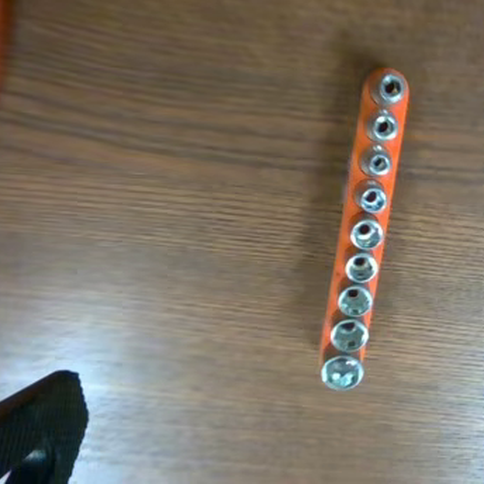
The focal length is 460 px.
* **object length the orange socket rail at (x=369, y=182):** 0.12 m
* **the orange socket rail at (x=369, y=182) measured width:** 0.02 m
* **estimated depth of the orange socket rail at (x=369, y=182):** 0.16 m
